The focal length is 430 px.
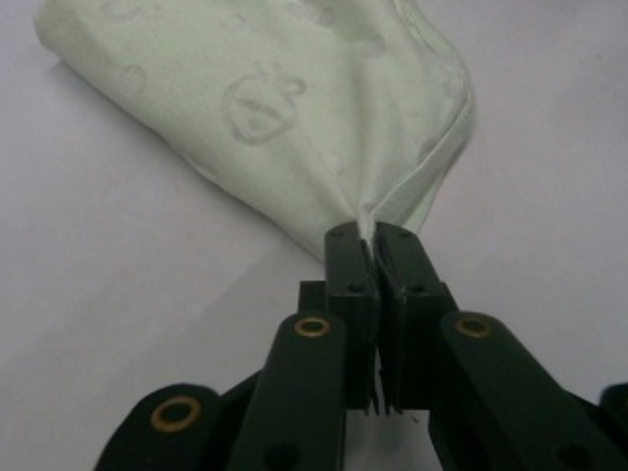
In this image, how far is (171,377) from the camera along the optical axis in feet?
0.328

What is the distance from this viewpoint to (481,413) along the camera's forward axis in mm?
55

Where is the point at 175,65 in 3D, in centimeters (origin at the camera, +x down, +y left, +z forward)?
(-4.3, 3.5, 10.8)

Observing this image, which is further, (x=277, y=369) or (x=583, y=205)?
(x=583, y=205)

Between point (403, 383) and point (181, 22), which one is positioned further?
point (181, 22)

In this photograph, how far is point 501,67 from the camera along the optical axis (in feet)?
0.514

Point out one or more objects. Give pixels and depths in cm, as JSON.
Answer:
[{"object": "cloth", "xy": [281, 108], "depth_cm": 10.6}]

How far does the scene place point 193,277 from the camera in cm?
11.2

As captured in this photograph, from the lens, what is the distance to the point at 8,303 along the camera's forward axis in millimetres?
106

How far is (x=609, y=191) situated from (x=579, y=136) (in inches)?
0.89

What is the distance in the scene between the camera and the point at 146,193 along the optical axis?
122 mm

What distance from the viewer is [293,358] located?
6.2 cm

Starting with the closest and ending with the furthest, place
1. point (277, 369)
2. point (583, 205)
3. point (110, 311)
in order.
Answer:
1. point (277, 369)
2. point (110, 311)
3. point (583, 205)

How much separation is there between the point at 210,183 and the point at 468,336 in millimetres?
86

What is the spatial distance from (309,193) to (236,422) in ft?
0.177

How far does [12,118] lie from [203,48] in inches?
2.66

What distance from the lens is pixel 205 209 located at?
0.397 feet

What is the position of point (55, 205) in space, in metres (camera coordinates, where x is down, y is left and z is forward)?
(-0.008, 0.071, 0.119)
